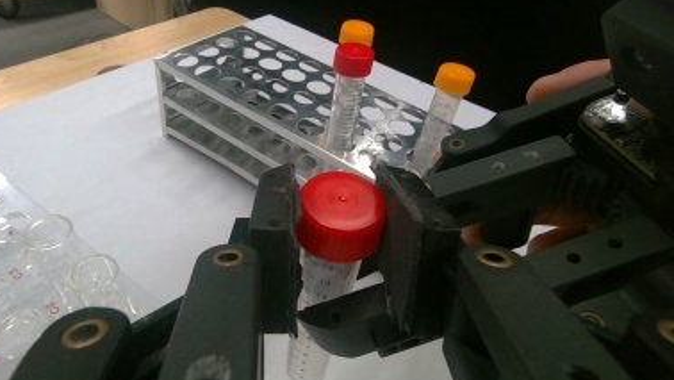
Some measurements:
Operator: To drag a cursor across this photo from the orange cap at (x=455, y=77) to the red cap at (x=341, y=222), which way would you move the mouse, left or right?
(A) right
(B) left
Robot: (B) left
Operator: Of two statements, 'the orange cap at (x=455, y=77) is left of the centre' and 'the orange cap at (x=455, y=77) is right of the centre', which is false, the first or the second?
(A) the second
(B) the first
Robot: (B) the first
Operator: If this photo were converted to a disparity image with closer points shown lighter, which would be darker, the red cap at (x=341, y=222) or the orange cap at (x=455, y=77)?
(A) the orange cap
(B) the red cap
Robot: (A) the orange cap
